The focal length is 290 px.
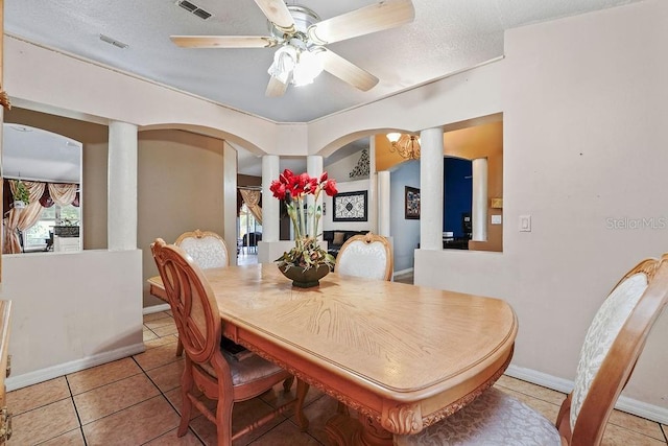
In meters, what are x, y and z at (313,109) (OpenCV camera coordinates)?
(-0.28, -1.57, 4.07)

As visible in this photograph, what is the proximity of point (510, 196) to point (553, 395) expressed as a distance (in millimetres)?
1384

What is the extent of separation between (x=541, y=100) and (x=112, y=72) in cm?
332

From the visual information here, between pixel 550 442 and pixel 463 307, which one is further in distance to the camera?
pixel 463 307

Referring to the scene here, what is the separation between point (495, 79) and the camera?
228 centimetres

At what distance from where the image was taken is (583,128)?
196cm

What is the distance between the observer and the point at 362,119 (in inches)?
127

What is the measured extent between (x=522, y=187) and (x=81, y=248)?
173 inches

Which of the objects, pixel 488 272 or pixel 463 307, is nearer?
pixel 463 307

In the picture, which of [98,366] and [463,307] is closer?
[463,307]

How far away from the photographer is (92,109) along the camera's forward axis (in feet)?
7.54

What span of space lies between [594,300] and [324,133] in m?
2.95

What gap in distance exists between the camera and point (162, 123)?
272 cm

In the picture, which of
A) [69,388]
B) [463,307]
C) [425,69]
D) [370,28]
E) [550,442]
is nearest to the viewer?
[550,442]

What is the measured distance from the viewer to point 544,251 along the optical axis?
2.10m

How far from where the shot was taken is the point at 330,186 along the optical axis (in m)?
1.61

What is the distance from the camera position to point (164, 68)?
293cm

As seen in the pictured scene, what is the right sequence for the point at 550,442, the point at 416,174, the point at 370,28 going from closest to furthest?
the point at 550,442
the point at 370,28
the point at 416,174

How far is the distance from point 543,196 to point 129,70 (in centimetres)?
392

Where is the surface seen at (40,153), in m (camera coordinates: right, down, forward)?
(-6.24, -1.49, 6.25)

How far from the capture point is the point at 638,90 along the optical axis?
1800 mm

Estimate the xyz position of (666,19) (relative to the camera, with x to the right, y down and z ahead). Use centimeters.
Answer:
(196, -120, 173)

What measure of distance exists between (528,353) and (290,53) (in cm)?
262
